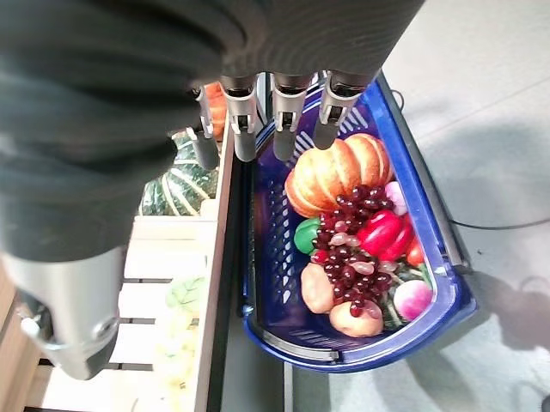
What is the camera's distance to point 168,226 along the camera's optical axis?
0.45 metres

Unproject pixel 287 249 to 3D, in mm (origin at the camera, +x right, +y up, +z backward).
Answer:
(52, -56, -565)

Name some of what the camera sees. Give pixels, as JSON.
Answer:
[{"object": "radish", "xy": [412, 297]}, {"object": "red pepper", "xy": [378, 234]}]

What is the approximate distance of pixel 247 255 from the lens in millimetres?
476

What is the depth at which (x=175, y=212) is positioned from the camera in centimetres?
47.7

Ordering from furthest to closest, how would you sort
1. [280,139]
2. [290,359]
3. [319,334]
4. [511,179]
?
[511,179], [319,334], [290,359], [280,139]

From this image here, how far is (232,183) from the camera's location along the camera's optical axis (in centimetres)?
50.9

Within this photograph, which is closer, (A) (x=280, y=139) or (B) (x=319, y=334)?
(A) (x=280, y=139)

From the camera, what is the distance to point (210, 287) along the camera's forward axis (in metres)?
0.38

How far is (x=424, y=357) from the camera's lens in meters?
0.57

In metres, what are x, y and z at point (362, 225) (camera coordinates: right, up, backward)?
(0.174, -0.005, -0.478)

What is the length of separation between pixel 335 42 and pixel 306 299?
1.579ft

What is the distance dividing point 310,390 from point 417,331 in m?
0.51

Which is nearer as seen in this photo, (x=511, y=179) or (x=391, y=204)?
(x=391, y=204)

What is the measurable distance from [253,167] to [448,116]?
543mm

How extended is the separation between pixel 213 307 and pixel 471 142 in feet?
2.29

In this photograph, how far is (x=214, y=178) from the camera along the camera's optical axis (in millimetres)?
492

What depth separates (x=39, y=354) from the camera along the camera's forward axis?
19.25 inches
